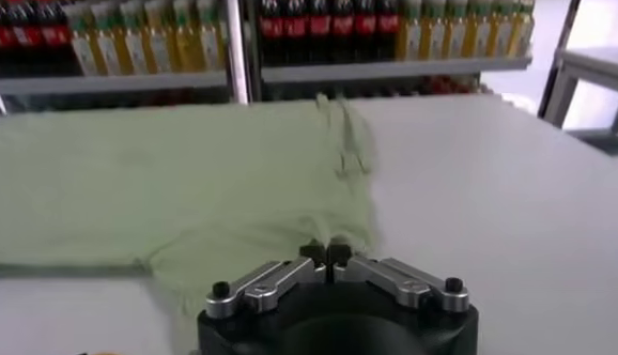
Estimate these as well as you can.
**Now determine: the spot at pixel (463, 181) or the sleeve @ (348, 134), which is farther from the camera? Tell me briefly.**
Probably the sleeve @ (348, 134).

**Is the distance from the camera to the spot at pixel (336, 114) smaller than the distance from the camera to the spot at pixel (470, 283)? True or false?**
False.

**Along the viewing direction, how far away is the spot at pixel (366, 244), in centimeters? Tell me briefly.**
The depth is 29.2 cm.

